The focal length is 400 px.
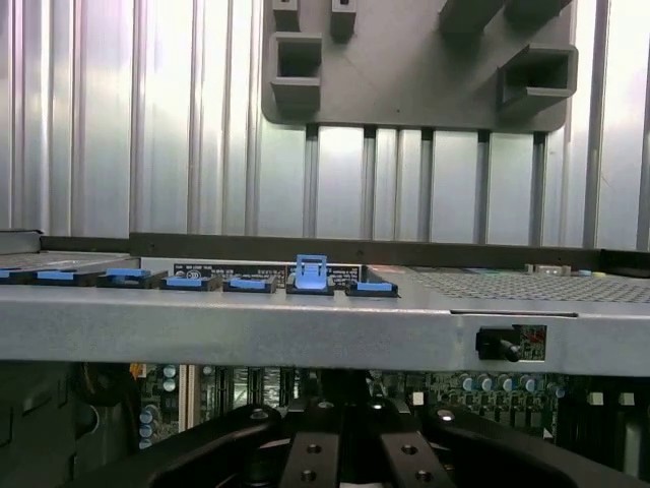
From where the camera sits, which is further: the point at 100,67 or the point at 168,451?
the point at 100,67

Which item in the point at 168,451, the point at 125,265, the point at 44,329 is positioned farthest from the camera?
the point at 125,265

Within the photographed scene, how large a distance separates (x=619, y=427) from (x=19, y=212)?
426 millimetres

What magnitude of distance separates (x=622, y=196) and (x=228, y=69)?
0.289 meters

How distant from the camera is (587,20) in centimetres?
27.7

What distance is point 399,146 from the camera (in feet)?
0.904

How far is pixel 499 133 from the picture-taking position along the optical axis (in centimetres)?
27.6

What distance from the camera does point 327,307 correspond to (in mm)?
108

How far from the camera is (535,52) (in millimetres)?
230

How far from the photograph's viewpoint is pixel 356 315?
10.7 centimetres

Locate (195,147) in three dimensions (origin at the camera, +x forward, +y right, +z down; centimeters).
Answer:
(26.9, -8.7, -6.8)

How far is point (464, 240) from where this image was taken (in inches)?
10.93

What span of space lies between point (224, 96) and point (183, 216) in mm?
86

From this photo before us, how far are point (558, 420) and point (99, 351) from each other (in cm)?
28.1

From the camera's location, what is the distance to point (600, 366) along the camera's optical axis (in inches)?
4.29

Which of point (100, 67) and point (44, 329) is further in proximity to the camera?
point (100, 67)

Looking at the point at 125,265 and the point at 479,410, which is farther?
the point at 479,410

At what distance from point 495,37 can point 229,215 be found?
8.53 inches

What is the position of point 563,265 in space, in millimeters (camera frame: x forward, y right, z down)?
(262, 158, 11)

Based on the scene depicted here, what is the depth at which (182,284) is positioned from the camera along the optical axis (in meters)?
0.126

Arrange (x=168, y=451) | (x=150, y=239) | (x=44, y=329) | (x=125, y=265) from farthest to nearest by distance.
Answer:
(x=150, y=239)
(x=125, y=265)
(x=44, y=329)
(x=168, y=451)

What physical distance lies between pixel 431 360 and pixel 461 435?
0.020 m

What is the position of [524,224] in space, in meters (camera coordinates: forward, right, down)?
(0.279, 0.141, -0.017)
